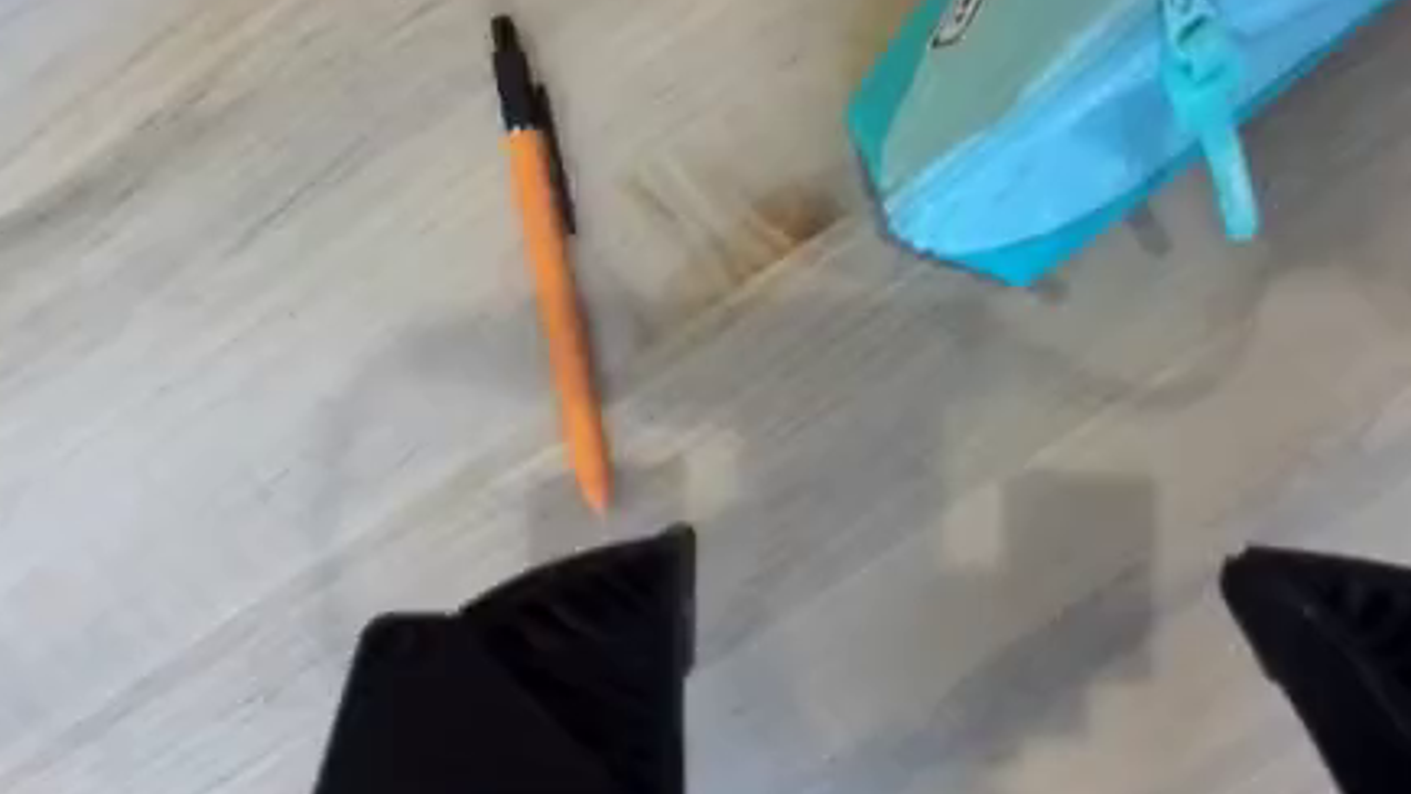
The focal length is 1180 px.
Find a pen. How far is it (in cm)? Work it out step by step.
Location: (528, 112)
Endpoints: (509, 18), (602, 507)
Span in pixels = √((602 - 509)² + (507 - 18)²) = 498 px
Actual span ≈ 14.6 cm
Distance = focal length · actual span / span in pixels = 1180 · 14.6 / 498 = 34.6 cm
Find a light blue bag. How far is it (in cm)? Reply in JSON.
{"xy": [1084, 60], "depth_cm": 26.6}
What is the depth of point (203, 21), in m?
0.352
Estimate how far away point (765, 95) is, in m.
0.355
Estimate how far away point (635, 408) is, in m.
0.358
